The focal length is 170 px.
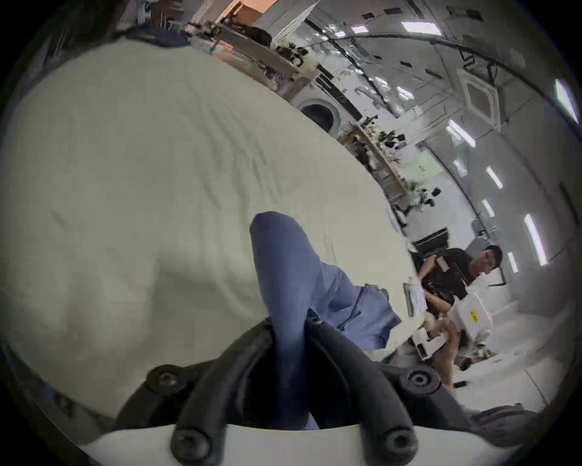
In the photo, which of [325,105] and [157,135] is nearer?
[157,135]

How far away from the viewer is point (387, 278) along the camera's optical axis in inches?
20.90

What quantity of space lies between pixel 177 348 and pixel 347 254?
1.225 feet

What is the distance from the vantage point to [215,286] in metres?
0.174

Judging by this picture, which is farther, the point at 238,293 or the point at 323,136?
the point at 323,136

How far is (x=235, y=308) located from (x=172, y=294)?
0.072m

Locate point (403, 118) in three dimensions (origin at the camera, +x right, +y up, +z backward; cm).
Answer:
(440.5, 450.5, -481.4)

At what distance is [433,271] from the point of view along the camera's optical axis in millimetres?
1063

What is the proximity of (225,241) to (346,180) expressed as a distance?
615mm

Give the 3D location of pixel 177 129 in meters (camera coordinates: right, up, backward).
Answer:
(-0.191, 0.175, -0.214)

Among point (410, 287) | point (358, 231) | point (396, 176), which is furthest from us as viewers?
point (396, 176)

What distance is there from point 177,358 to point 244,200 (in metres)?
0.223

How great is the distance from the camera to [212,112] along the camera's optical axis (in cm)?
29.2

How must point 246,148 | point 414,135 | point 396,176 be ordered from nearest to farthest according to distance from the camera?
point 246,148 < point 396,176 < point 414,135

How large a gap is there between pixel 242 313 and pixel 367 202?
75.2 cm

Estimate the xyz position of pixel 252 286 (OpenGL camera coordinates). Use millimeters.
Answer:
(-48, -65, -204)

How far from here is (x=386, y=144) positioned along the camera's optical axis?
370.9cm

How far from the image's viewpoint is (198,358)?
0.125 m

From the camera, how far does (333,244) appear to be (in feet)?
1.210

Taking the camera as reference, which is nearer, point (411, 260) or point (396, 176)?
point (411, 260)

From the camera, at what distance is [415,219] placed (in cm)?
422.7

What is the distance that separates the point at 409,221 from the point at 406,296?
4.812 m

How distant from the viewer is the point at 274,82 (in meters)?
1.346
